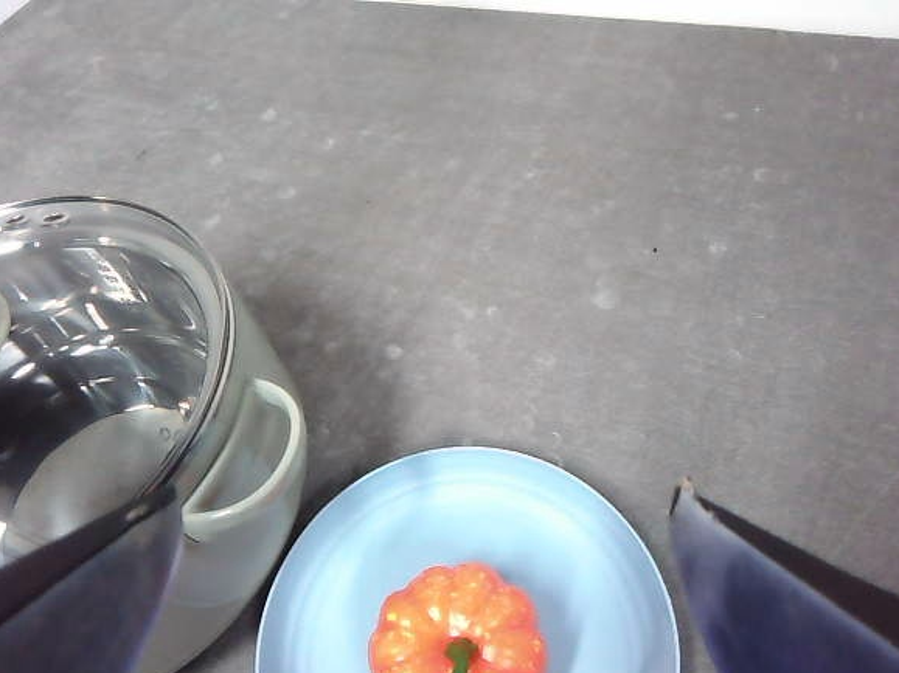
Question: Would the horizontal pixel coordinate of the centre be larger than that of the plate seen at 587,541?
Answer: No.

Question: Would swinging the camera right bring the plate seen at 587,541 closer to the middle of the image?
Answer: Yes.

